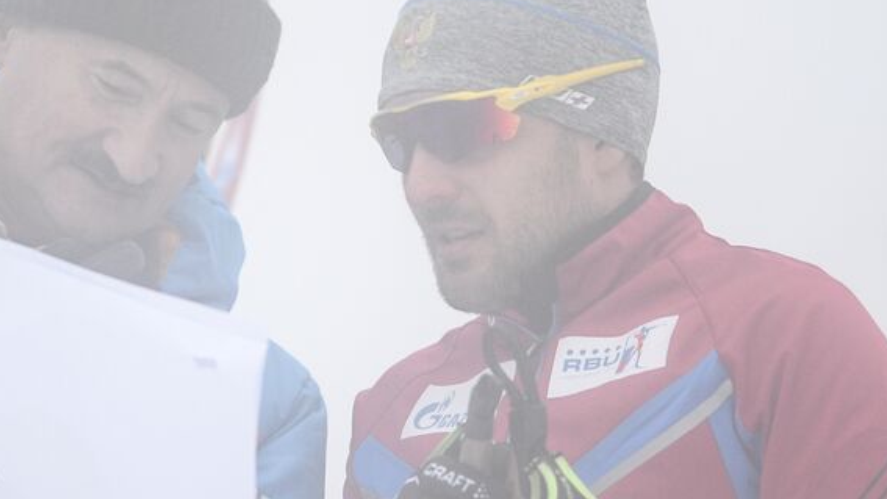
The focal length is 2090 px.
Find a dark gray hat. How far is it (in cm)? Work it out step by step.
Pixel: (527, 33)
Edge pixels: (401, 7), (657, 61)
Size in pixels = √((657 − 401)² + (61 − 7)²) = 262 px
True size ≈ 21.8 cm
Distance = focal length × true size / size in pixels = 2090 × 21.8 / 262 = 173.9 cm
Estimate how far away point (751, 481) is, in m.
1.593
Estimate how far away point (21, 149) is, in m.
1.837
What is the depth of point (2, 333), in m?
1.493
